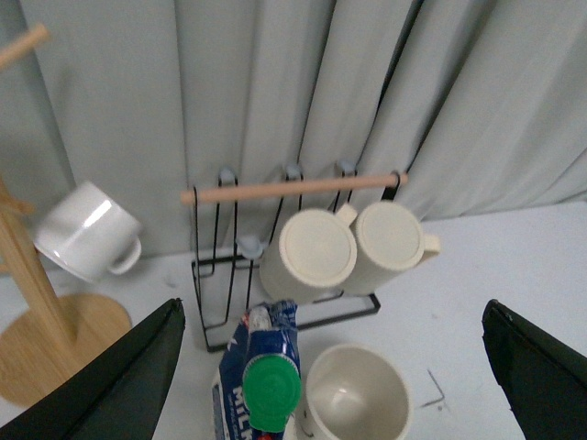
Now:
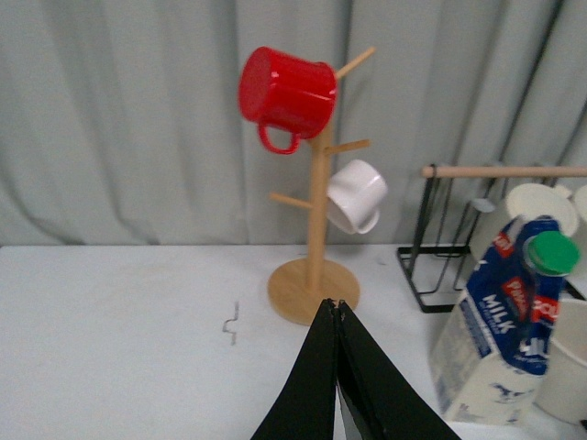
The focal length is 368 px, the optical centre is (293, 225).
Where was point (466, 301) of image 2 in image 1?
[217, 388]
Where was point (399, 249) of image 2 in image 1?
[192, 264]
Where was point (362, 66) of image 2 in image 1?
[56, 47]
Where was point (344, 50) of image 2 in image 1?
[21, 15]
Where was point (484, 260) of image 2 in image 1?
[234, 340]
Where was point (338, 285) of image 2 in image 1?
[99, 333]
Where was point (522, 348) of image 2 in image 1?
out of view
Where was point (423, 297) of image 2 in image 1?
[208, 334]
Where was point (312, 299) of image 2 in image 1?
[56, 366]
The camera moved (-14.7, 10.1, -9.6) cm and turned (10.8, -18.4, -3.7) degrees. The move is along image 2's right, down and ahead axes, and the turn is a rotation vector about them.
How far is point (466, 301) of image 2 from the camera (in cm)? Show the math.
In image 1: (217, 388)
Lens distortion: small
Corrected for the turn = (217, 388) rotated by (-10.8, 18.4, 3.7) degrees = (321, 474)
Shift in y = 474 - 301 = 173 px
Pixels from centre = 474 - 225 = 249 px
Depth = (focal length · move down - pixels from centre · move ahead) / shift = (368 · 10.1 - 249 · (-9.6)) / 173 = (3716.8 - (-2390.4)) / 173 = 6107.2 / 173 = 35.3 cm
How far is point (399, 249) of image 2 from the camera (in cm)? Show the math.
In image 1: (192, 264)
Lens distortion: small
Corrected for the turn = (192, 264) rotated by (-10.8, 18.4, 3.7) degrees = (307, 331)
Shift in x = 307 - 399 = -92 px
Pixels from centre = 307 - 293 = 14 px
Depth = (focal length · move right - pixels from centre · move ahead) / shift = (368 · (-14.7) - 14 · (-9.6)) / (-92) = (-5409.6 - (-134.4)) / (-92) = -5275.2 / (-92) = 57.3 cm
